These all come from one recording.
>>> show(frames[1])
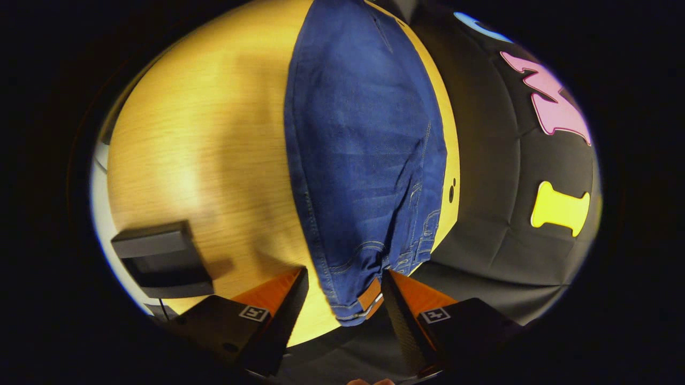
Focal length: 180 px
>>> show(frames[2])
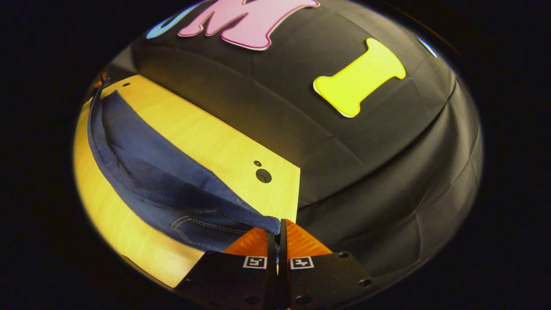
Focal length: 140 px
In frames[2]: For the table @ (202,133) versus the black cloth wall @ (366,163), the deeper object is the black cloth wall.
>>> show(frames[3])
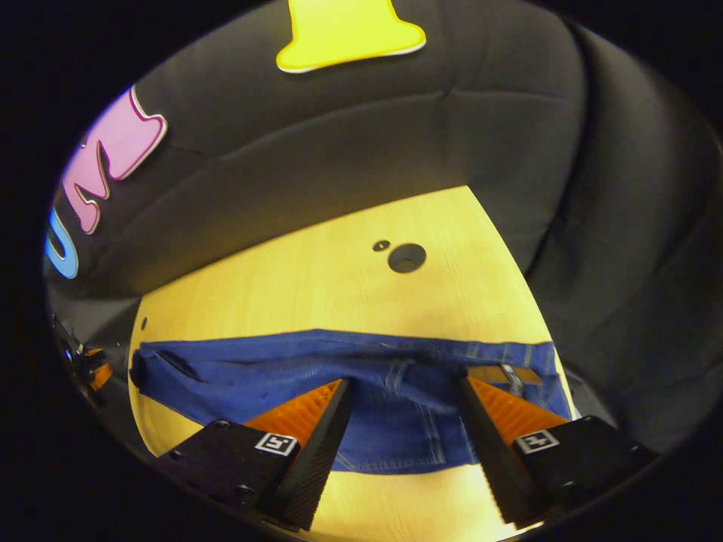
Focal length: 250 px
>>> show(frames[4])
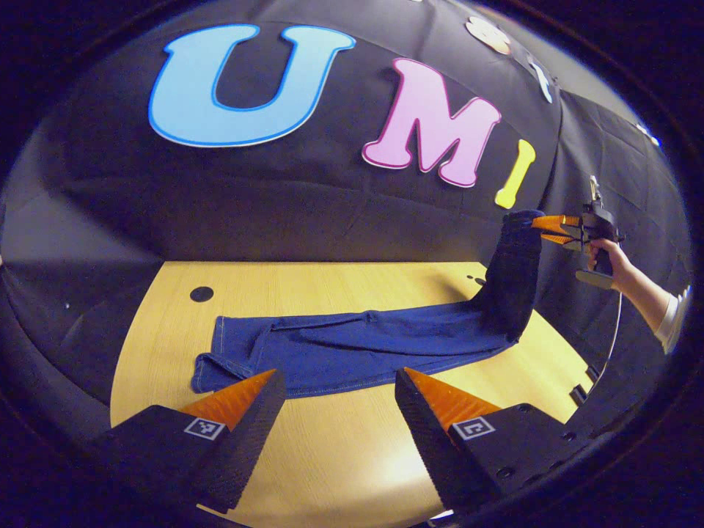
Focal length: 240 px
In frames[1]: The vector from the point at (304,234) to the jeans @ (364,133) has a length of 4.1 in.
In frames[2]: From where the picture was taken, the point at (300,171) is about 21.5 in away.
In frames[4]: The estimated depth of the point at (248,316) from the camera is 16.3 in.
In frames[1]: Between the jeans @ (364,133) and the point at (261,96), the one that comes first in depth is the point at (261,96).
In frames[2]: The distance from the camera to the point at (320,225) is 21.6 in.
